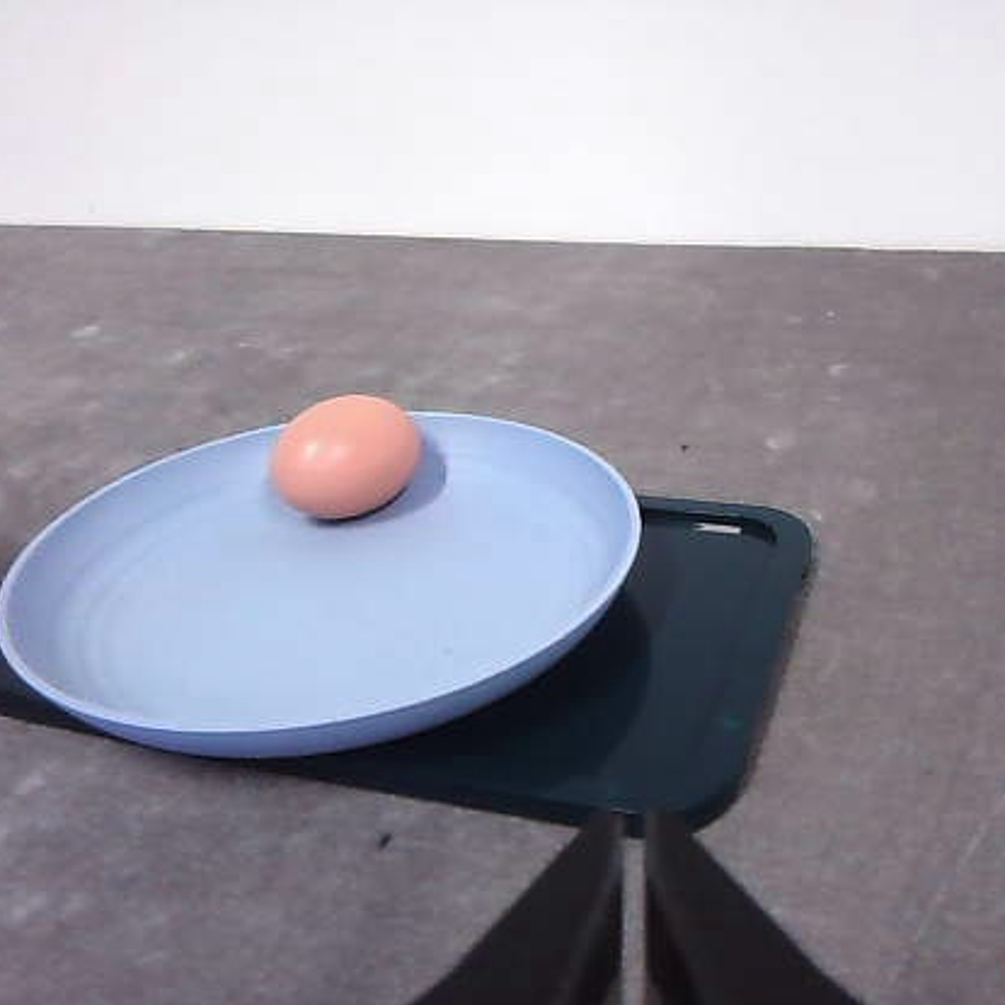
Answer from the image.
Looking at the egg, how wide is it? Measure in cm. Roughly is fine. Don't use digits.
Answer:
Five centimetres.
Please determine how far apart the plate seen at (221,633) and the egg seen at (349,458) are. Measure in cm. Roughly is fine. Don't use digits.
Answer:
Eight centimetres.
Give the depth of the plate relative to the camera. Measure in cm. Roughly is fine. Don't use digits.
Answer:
Thirty-five centimetres.
